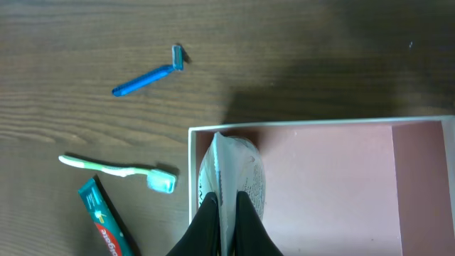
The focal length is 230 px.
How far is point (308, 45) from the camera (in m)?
0.27
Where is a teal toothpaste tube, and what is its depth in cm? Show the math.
Pixel: (90, 195)
Edge pixels: (95, 225), (113, 216)
Apparent size = sqrt((113 - 95)**2 + (225 - 216)**2) = 20 px
Physical size ~ 2.5 cm
Distance = focal length * physical size / apparent size = 230 * 2.5 / 20 = 28.8 cm
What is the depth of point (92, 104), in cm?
33.6
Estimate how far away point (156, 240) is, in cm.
29.6
